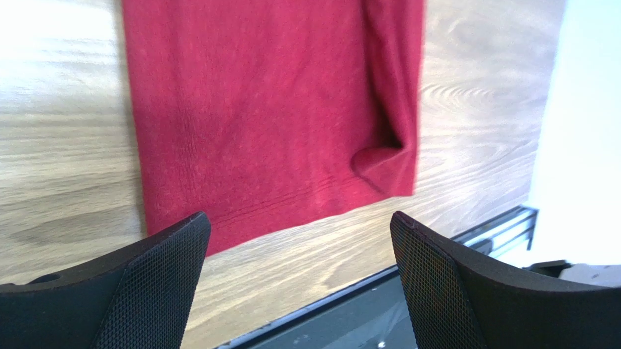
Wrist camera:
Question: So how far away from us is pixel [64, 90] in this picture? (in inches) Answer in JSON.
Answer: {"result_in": 5.9}

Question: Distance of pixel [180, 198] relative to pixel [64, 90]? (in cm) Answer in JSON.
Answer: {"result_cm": 7.9}

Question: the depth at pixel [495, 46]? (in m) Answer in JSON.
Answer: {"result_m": 0.416}

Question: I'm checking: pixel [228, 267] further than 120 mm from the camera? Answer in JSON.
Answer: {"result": true}

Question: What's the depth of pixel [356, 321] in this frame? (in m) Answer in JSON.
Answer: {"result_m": 0.339}

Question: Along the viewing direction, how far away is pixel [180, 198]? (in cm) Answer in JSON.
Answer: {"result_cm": 19.3}

